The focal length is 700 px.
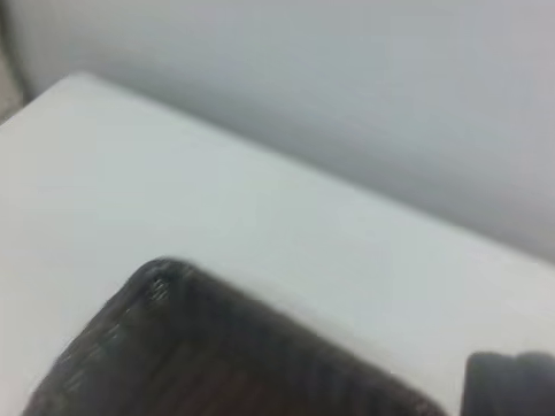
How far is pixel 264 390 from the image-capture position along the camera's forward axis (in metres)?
0.605

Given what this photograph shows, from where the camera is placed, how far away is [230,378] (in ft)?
2.014

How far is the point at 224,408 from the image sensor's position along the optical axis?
594mm

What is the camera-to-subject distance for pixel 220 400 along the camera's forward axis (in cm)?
60.0

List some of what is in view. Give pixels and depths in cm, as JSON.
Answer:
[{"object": "black basket", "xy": [232, 393], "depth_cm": 60.4}]
